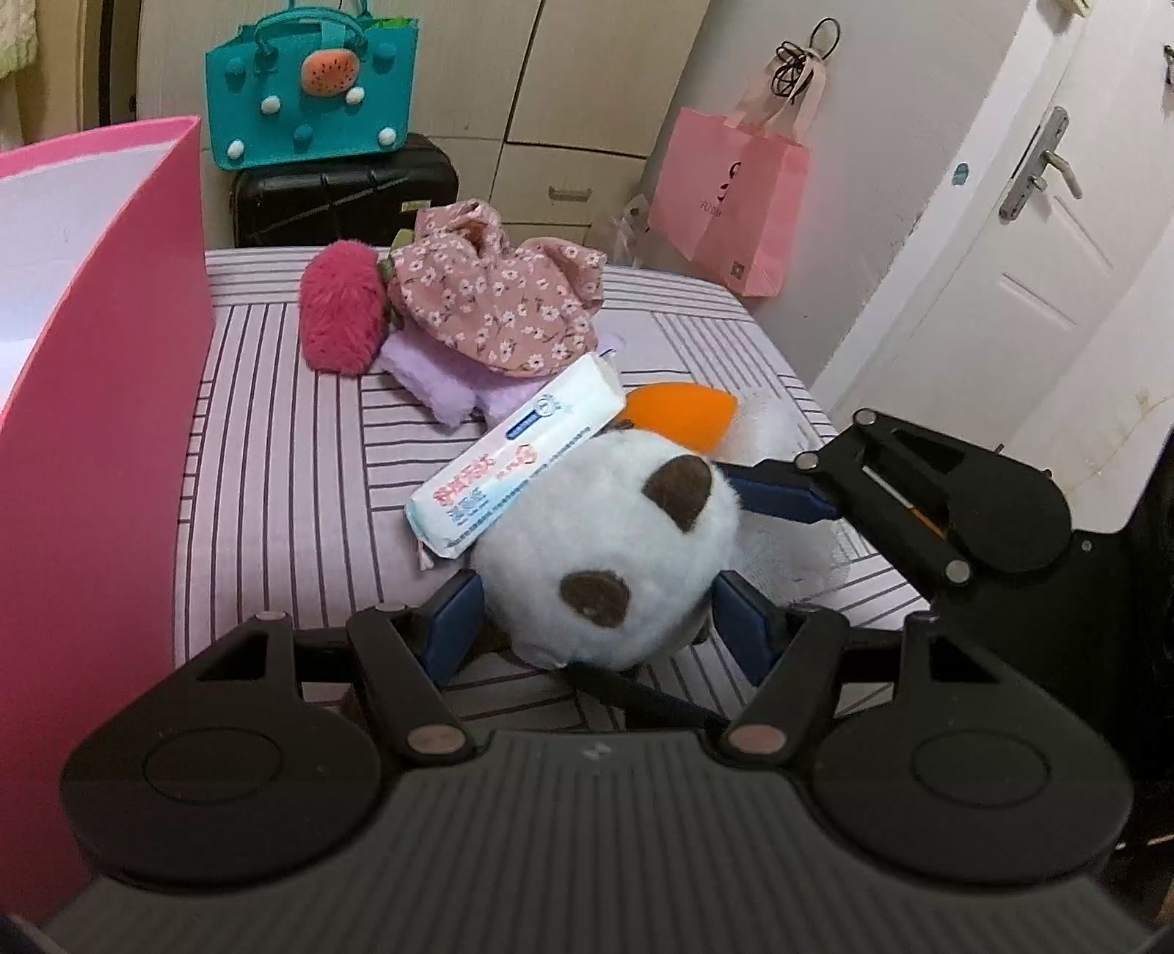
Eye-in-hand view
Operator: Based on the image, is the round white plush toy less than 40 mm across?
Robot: no
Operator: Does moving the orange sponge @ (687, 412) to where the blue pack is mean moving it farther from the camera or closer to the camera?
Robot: farther
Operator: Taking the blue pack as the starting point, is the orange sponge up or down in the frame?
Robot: down
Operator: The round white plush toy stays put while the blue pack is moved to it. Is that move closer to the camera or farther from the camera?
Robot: closer
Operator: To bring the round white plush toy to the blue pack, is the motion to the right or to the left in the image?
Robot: left
